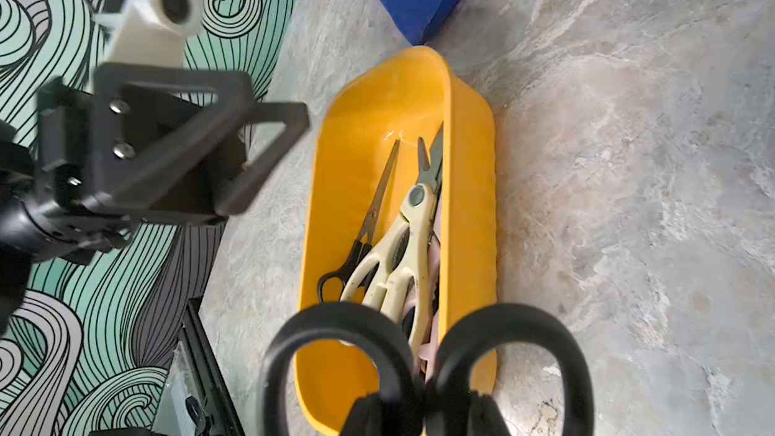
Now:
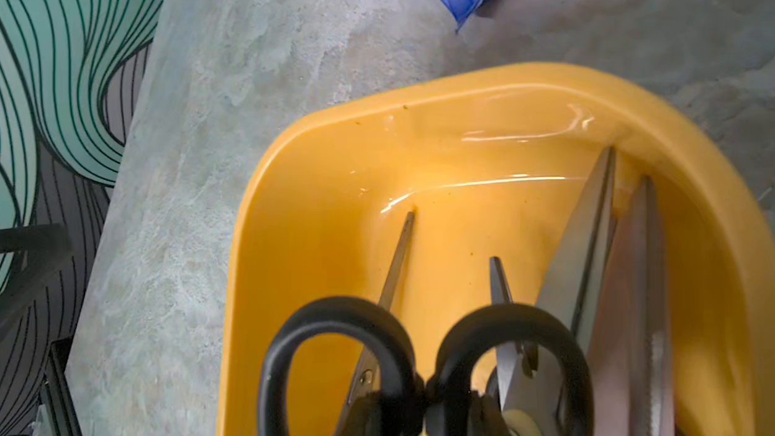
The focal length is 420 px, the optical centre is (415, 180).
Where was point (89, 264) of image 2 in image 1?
[216, 243]
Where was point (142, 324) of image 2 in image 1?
[255, 257]
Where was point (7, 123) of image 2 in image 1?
hidden
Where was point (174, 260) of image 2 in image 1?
[277, 211]
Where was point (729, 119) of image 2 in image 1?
[506, 71]
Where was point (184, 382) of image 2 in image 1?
[281, 278]
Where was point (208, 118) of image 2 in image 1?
hidden
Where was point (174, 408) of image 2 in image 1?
[273, 297]
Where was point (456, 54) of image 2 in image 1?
hidden
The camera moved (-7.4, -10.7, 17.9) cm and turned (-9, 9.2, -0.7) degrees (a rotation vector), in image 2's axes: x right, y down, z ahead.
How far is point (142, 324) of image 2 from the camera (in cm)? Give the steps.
Same point in image 1: (255, 257)
Lens distortion: small, but non-square pixels can throw off triangulation
Estimated depth ≈ 35.5 cm
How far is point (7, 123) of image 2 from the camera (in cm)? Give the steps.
Same point in image 1: hidden, so can't triangulate
Estimated depth ≈ 41.8 cm
